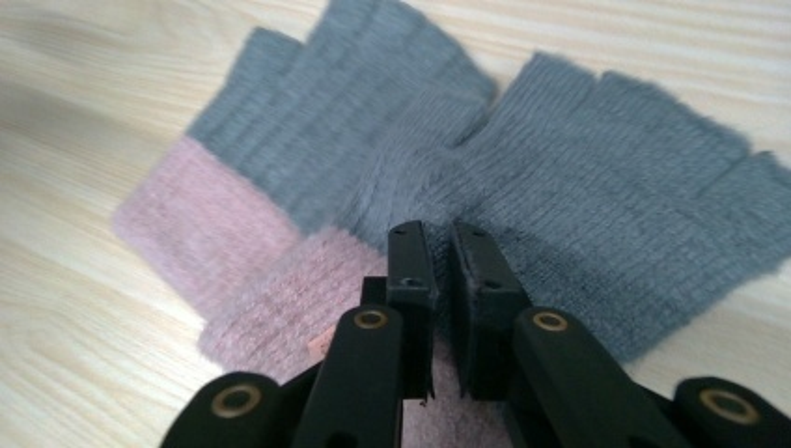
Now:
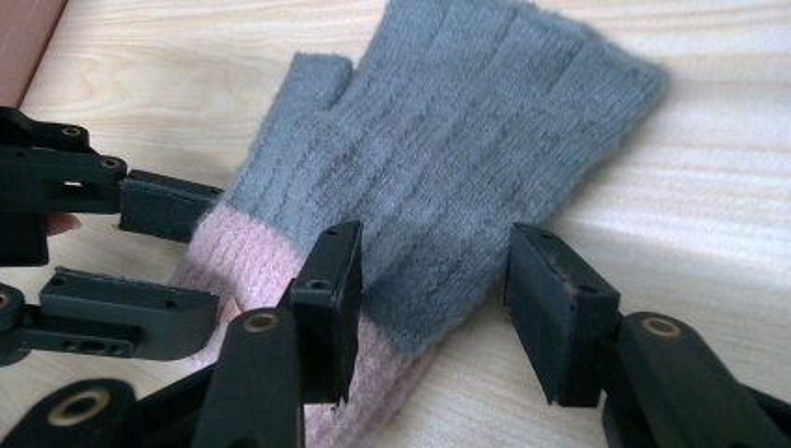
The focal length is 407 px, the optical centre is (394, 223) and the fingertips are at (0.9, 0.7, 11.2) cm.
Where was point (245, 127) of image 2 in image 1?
[175, 62]
